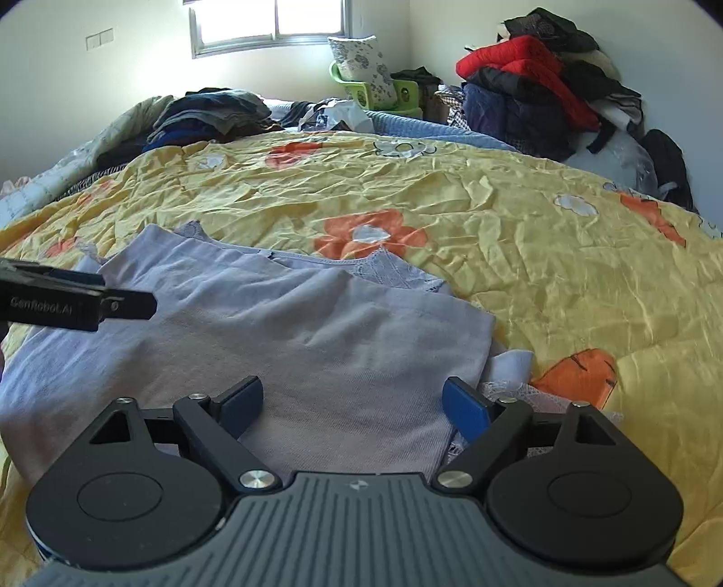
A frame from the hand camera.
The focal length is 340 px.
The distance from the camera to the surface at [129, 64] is 1.25 meters.
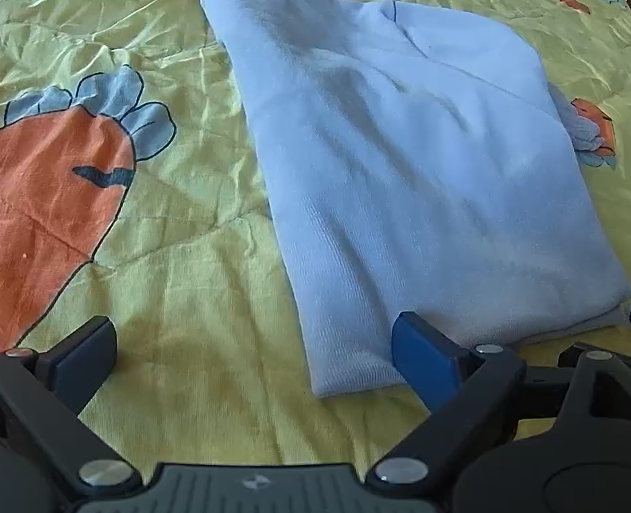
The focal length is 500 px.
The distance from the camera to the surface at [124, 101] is 0.22 meters.
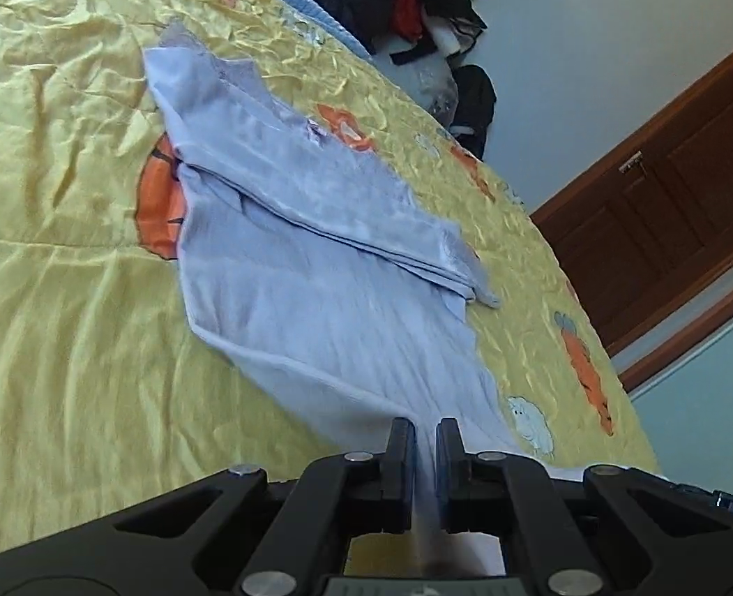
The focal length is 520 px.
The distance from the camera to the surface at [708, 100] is 1.97 meters.
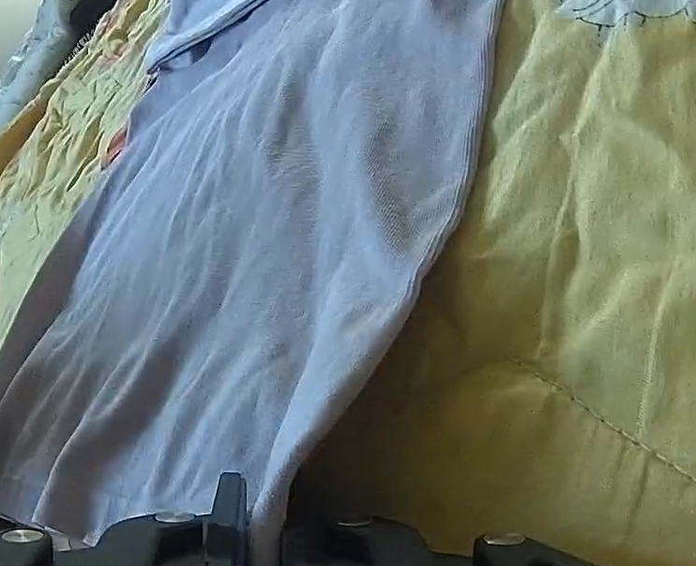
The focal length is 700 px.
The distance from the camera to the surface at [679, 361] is 0.11 meters.
